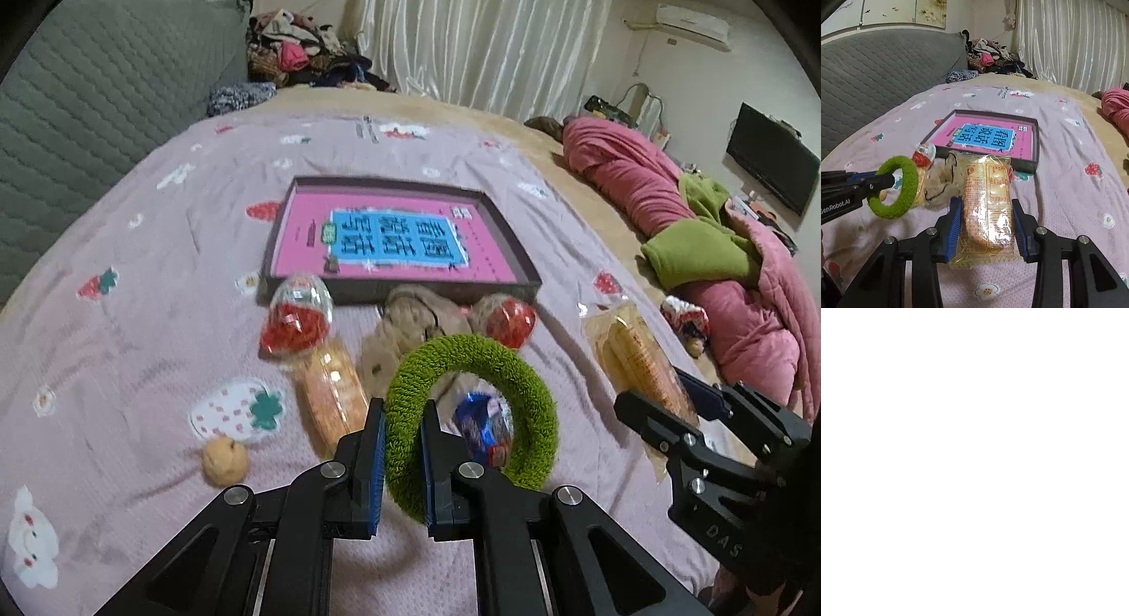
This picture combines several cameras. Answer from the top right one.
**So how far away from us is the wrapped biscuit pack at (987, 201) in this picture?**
0.10 metres

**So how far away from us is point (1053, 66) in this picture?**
1.88 metres

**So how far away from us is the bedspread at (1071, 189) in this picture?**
0.25 metres

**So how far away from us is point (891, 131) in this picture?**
0.49 metres

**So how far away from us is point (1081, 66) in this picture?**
1.69 metres

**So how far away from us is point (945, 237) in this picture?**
0.07 metres

